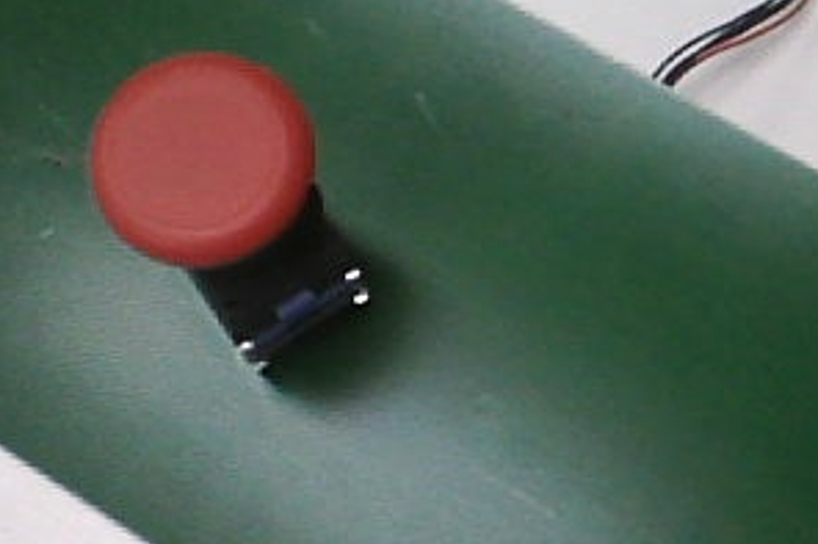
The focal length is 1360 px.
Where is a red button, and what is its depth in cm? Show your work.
Location: (203, 147)
Edge pixels: (92, 160), (313, 160)
Size in pixels = 313 − 92 = 221 px
Actual size ≈ 3.4 cm
Depth = focal length × actual size / size in pixels = 1360 × 3.4 / 221 = 20.9 cm
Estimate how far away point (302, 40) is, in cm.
31.1
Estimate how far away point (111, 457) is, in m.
0.289
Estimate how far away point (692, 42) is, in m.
0.361
